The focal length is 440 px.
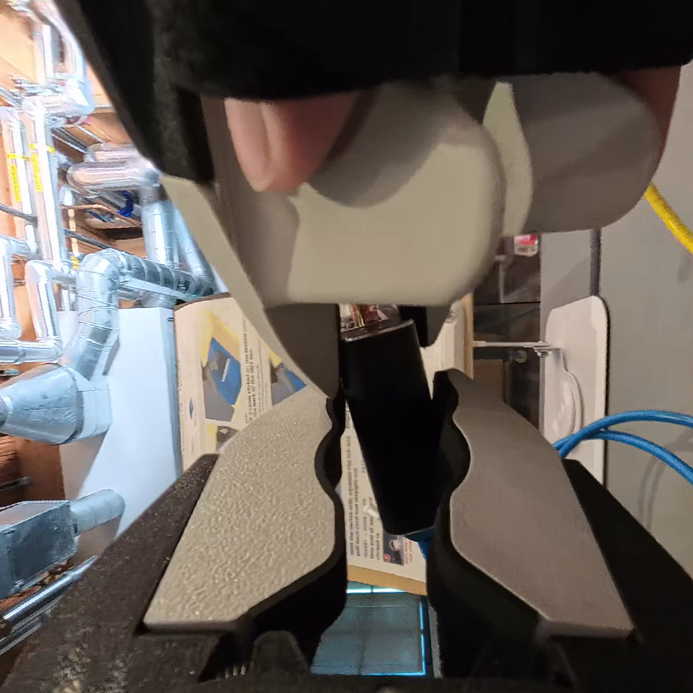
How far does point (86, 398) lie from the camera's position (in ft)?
9.06

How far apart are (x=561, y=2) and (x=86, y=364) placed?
311.6 cm

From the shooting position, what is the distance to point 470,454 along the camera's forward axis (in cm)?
8.9

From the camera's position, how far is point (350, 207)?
66mm

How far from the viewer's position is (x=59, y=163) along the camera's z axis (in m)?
3.44

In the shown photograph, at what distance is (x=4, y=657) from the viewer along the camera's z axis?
2740 millimetres

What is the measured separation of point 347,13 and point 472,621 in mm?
80

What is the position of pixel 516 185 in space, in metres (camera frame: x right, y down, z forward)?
(0.036, -0.032, 0.093)

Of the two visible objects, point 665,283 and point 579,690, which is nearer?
point 579,690

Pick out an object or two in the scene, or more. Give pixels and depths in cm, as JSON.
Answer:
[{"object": "smooth black slab", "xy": [391, 427], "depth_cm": 11.1}]

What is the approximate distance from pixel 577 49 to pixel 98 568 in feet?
0.37

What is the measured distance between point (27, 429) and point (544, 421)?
2730mm

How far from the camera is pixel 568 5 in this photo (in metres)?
0.07

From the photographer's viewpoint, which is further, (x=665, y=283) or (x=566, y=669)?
(x=665, y=283)

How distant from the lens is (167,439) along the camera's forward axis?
9.598ft

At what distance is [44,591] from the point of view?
7.341 feet

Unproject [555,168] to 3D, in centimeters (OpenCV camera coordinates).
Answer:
(4.1, -3.3, 8.6)
